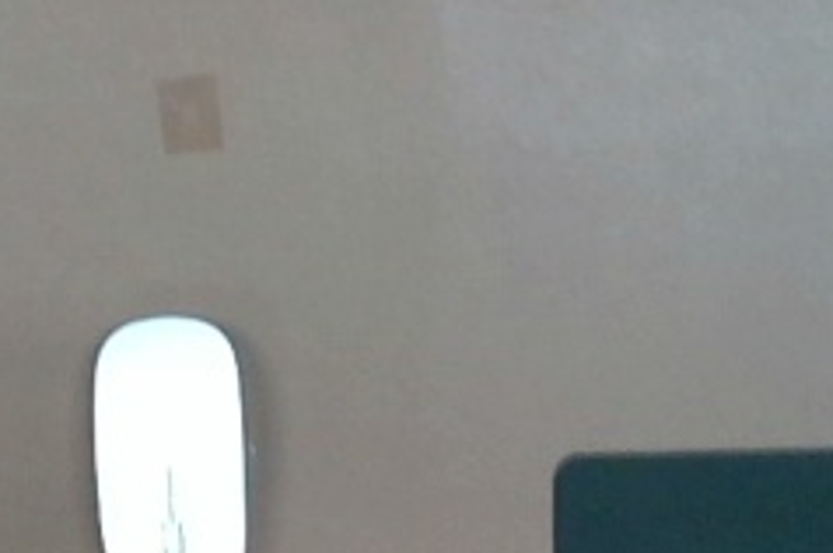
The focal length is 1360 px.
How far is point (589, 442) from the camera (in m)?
0.548
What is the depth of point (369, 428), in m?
0.549
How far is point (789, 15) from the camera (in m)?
0.536
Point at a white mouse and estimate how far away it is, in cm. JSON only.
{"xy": [169, 379], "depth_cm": 54.1}
